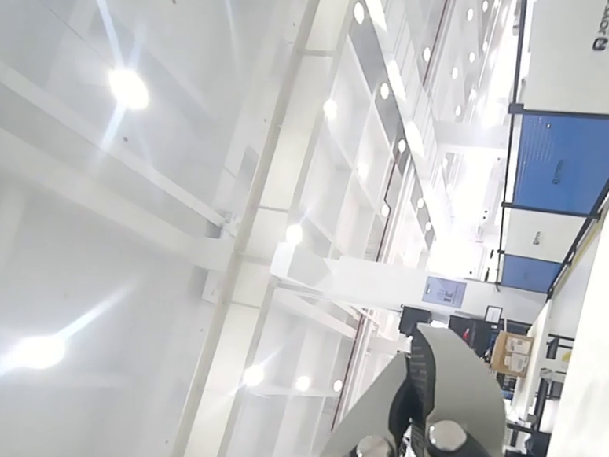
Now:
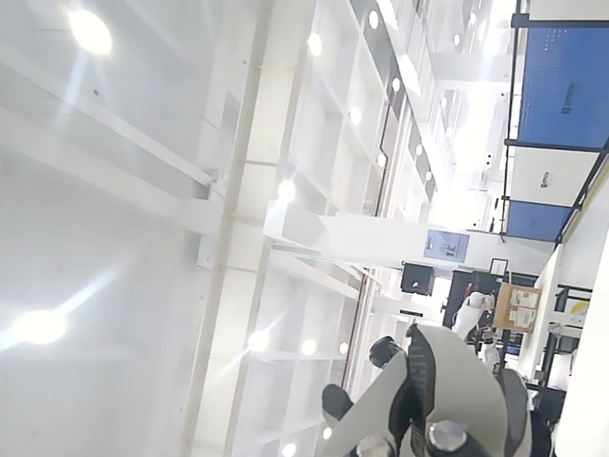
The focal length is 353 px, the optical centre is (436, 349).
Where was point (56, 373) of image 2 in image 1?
[50, 398]
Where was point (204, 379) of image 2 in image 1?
[196, 410]
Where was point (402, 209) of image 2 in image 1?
[402, 255]
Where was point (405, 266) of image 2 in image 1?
[403, 309]
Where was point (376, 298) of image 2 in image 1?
[373, 338]
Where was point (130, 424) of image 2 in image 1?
[115, 454]
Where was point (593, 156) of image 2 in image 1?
[580, 220]
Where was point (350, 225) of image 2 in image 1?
[353, 268]
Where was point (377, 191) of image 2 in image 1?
[379, 238]
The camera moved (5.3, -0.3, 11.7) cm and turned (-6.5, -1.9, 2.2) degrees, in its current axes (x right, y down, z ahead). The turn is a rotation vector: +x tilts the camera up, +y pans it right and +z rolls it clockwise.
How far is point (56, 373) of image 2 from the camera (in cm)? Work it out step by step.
Same point in image 1: (50, 398)
Lens distortion: small
Without the rotation = (50, 398) rotated by (6.5, 1.9, -2.2) degrees = (80, 371)
Disparity in x = 80 − 56 = 24 px
Pixels from centre = 80 − 436 = -356 px
Depth = (focal length × move right − pixels from centre × move ahead) / disparity = (353 × 5.3 − (-356) × 11.7) / 24 = (1870.9 − (-4165.2)) / 24 = 6036.1 / 24 = 251.5 cm
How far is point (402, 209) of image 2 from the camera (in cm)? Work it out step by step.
Same point in image 1: (402, 255)
Lens distortion: small
Without the rotation = (402, 255) rotated by (6.5, 1.9, -2.2) degrees = (408, 212)
Disparity in x = 408 − 402 = 6 px, too small to triangulate
Depth ≈ 519.5 cm
